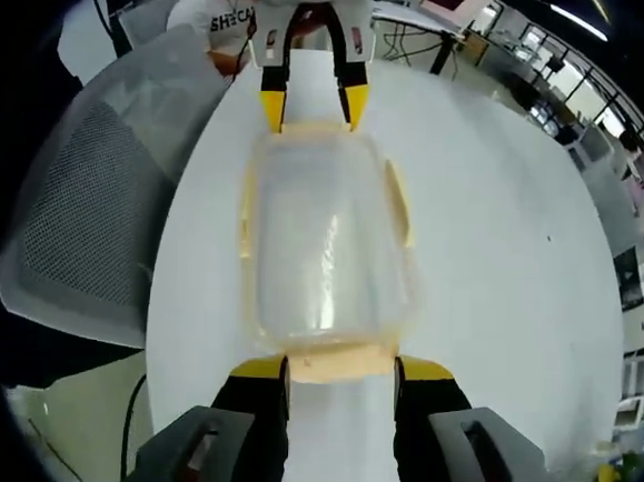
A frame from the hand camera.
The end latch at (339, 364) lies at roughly 11.7 cm from the camera.
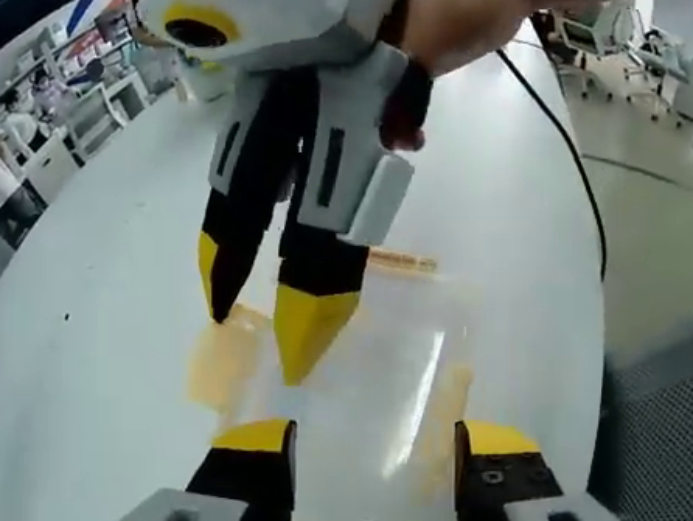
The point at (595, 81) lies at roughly 212.9 cm from the camera.
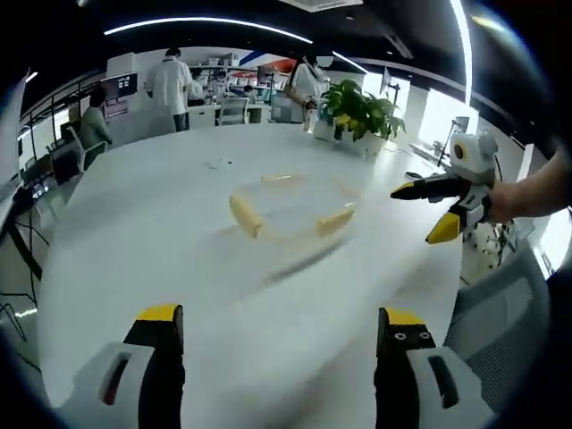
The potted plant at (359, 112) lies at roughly 63.8 cm from the camera.
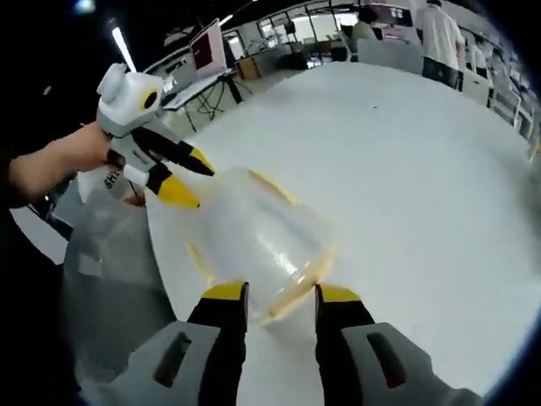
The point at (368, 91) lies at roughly 43.6 cm from the camera.
